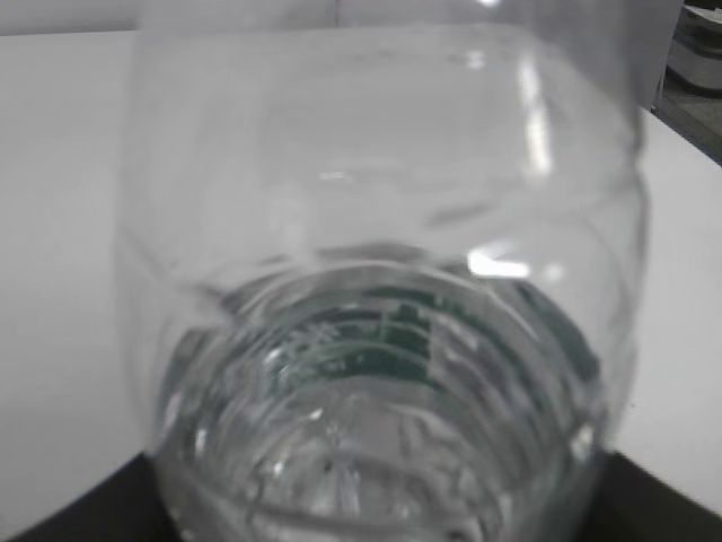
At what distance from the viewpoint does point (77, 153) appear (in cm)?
32.7

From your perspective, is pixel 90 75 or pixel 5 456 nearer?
pixel 5 456

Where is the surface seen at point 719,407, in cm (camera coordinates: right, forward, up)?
(11.4, 17.8, -4.9)

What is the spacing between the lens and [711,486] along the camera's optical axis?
0.514ft

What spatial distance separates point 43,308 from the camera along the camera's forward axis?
22.0 centimetres

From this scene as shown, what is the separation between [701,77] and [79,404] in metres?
1.756

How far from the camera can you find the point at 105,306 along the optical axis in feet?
0.726

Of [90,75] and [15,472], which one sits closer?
[15,472]

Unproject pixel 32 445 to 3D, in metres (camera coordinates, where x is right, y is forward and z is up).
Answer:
(-0.100, 0.171, -0.059)

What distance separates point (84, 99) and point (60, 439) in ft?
0.955

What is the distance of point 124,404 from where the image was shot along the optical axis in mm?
183

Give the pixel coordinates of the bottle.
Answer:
(384, 340)

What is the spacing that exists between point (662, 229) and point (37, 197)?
30.5cm

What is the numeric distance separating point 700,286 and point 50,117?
15.01 inches

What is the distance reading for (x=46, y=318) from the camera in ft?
0.707

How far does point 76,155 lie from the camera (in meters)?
0.324

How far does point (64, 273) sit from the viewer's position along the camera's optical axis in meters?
0.238

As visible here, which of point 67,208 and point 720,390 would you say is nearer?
point 720,390
